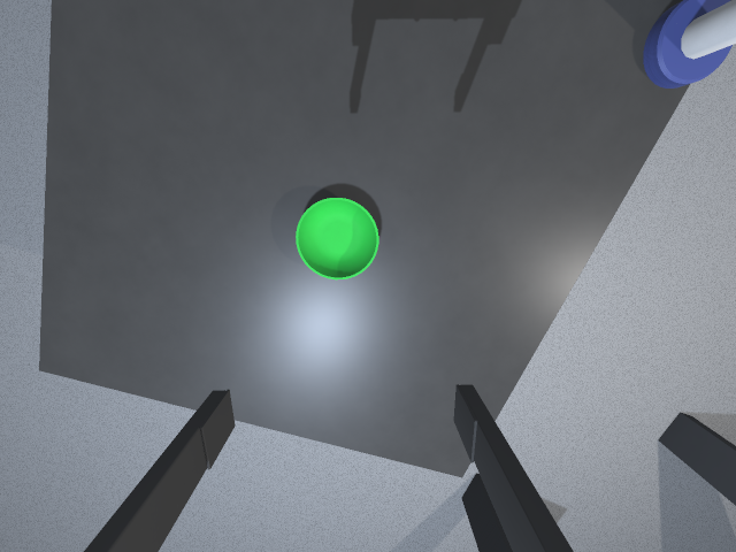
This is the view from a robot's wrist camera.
Question: How far is pixel [403, 85] from where the picture was taken?
Answer: 35.1 centimetres

Question: I need to know: is pixel [642, 263] nearer the camera than pixel [235, 219] is?
Answer: nope

Question: Tell me how far into the scene the bowl at pixel [337, 238] sits, measured from the camera.
Answer: 39.9 centimetres

